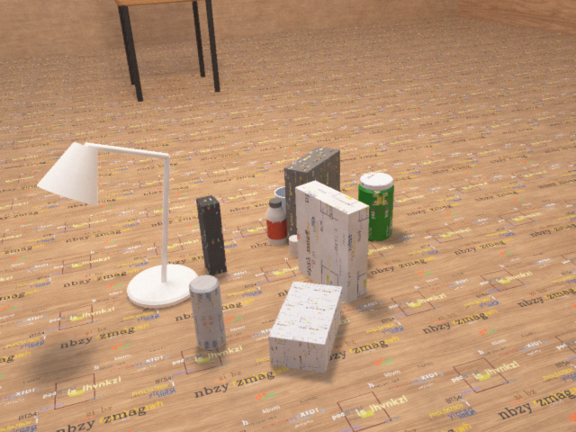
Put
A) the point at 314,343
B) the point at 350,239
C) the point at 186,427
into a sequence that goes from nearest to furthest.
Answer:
the point at 186,427, the point at 314,343, the point at 350,239

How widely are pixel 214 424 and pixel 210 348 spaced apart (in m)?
0.17

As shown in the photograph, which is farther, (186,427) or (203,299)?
(203,299)

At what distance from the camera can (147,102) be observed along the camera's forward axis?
101.20 inches

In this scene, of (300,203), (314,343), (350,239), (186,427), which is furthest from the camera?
(300,203)

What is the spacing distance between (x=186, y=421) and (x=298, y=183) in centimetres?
57.1

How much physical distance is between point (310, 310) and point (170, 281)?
0.35m

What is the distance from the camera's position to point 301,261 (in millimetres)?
1176

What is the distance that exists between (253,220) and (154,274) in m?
0.34

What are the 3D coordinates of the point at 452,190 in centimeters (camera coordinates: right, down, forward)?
(47.2, -7.4, 154.2)

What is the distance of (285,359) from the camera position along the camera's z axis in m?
0.92

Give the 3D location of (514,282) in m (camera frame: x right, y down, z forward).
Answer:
(0.475, 0.139, 1.126)

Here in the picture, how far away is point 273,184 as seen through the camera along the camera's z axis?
1630 millimetres

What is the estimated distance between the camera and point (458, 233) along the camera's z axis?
131.8cm

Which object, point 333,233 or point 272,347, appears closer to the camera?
point 272,347

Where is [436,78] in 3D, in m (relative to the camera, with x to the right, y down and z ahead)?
(0.758, -0.702, 2.747)

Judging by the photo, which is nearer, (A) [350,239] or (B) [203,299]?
(B) [203,299]

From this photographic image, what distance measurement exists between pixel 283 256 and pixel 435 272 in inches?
13.54

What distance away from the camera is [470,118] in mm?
2135

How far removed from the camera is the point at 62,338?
1022mm

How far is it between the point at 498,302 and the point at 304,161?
0.51 metres

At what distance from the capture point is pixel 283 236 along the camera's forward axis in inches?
51.15

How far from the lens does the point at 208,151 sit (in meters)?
1.92
